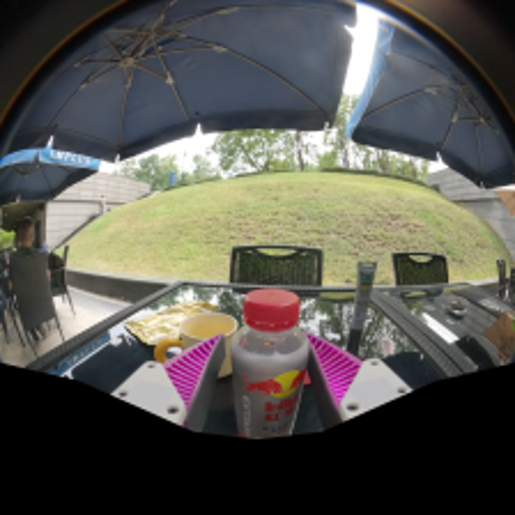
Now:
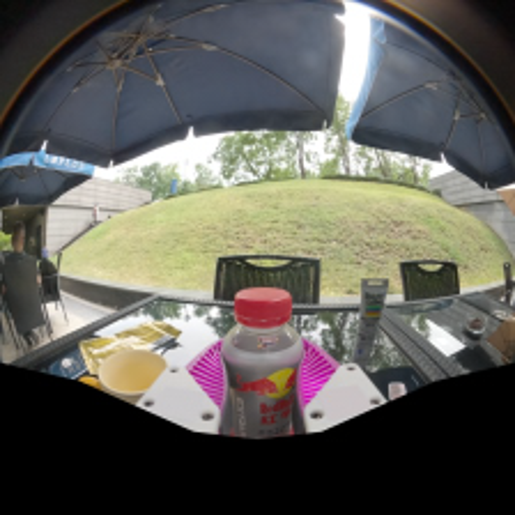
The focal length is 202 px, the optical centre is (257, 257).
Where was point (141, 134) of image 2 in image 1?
[148, 130]
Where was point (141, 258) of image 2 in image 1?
[144, 250]
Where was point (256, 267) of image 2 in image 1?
[266, 256]
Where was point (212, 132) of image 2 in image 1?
[219, 129]
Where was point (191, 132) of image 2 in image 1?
[199, 129]
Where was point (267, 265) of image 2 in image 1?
[276, 254]
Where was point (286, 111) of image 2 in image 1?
[289, 111]
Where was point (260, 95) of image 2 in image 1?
[266, 95]
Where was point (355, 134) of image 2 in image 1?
[355, 134]
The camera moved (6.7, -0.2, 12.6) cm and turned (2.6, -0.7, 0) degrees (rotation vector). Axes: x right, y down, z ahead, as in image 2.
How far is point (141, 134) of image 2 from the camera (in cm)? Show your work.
Match in image 1: (148, 130)
Lens distortion: too large to triangulate
Estimated depth ≈ 160.5 cm
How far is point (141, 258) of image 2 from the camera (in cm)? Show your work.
Match in image 1: (144, 250)
Lens distortion: too large to triangulate
Estimated depth ≈ 348.3 cm
